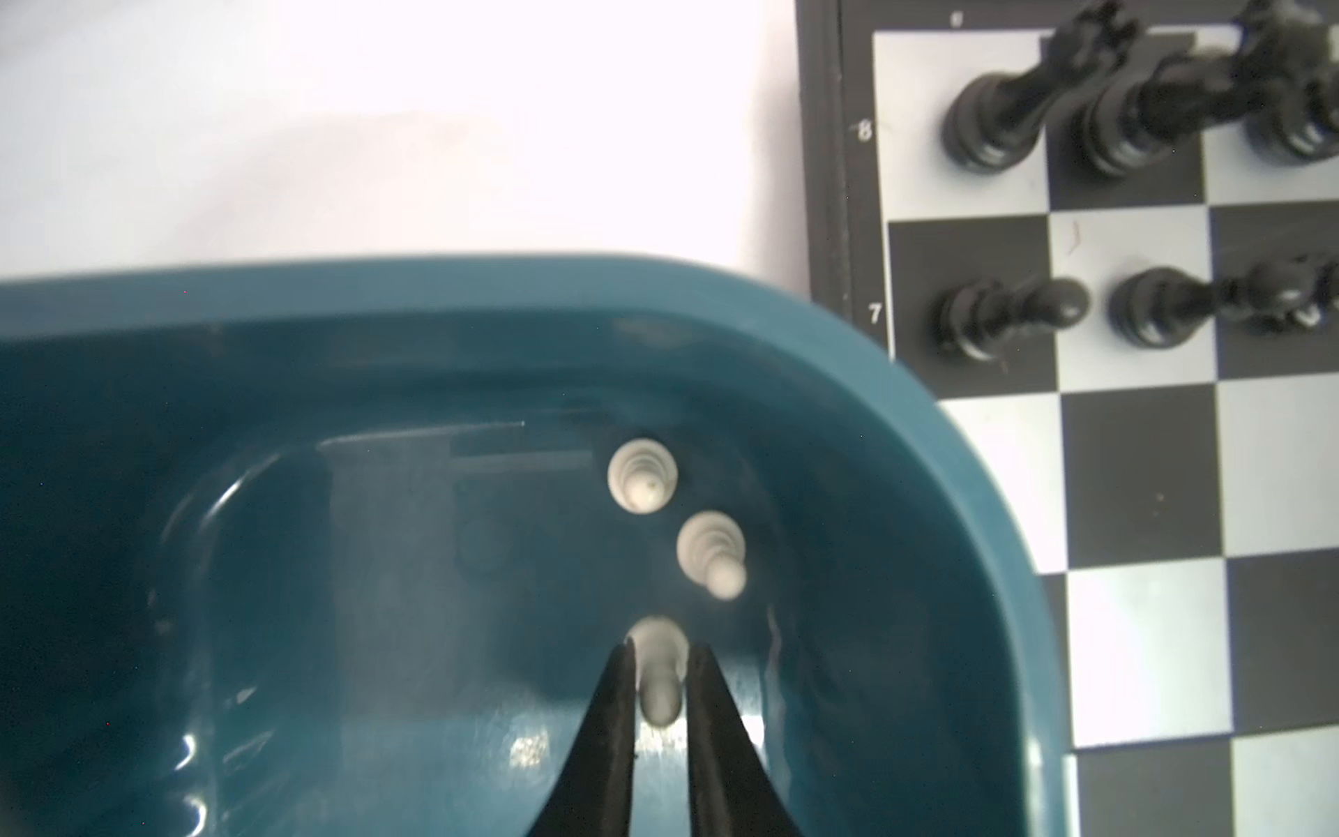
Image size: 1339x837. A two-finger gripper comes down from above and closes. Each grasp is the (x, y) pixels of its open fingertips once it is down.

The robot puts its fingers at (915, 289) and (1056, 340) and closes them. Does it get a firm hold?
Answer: Yes

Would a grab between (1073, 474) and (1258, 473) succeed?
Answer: No

